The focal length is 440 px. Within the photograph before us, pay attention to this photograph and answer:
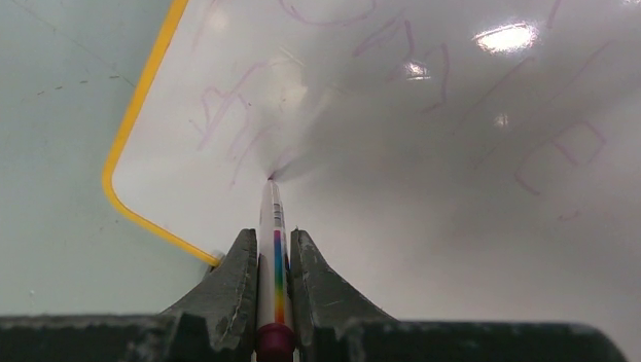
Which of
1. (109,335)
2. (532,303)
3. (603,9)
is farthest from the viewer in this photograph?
(532,303)

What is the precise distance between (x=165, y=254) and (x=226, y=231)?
0.187 ft

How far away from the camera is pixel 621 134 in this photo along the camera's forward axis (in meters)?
0.199

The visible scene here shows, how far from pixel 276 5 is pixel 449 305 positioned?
0.197 meters

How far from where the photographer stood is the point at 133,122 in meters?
0.210

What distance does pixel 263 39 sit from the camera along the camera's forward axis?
0.186 meters

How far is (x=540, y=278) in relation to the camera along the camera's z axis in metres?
0.252

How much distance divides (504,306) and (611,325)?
62mm

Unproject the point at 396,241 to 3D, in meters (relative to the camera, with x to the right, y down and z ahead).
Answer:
(0.040, 0.033, 0.244)

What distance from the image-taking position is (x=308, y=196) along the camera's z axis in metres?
0.231

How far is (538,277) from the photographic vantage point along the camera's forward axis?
0.252 metres

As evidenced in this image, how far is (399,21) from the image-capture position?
179 millimetres

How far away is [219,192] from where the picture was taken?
0.231 metres

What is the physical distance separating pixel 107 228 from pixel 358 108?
17.5 cm

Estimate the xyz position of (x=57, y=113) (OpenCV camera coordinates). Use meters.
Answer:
(-0.167, -0.043, 0.266)

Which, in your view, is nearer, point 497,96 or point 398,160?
point 497,96

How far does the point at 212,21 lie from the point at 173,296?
17.4cm

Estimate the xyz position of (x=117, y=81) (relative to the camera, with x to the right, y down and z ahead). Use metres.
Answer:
(-0.134, -0.066, 0.282)

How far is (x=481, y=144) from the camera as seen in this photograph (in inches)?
8.10

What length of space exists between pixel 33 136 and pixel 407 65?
0.743 ft

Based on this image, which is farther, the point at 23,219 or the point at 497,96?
the point at 23,219

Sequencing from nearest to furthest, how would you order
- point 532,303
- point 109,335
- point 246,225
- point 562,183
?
point 109,335, point 562,183, point 246,225, point 532,303

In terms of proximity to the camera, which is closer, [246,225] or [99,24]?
[246,225]
